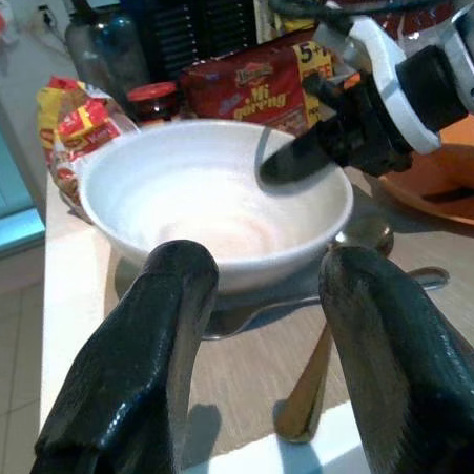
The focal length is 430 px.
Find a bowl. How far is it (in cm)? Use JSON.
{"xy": [205, 207], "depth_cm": 33.6}
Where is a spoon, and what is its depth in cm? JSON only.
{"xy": [310, 379], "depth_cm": 22.2}
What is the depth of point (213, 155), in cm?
34.2
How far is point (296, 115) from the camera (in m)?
0.533
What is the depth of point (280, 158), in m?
0.301
